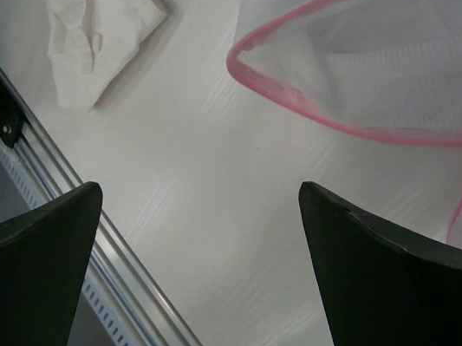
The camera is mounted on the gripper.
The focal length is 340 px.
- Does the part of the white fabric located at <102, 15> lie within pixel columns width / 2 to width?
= no
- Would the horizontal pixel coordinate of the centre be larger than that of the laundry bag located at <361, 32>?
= no
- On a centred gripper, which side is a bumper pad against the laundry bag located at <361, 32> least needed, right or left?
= left
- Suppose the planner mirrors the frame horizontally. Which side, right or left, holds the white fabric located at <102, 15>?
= right
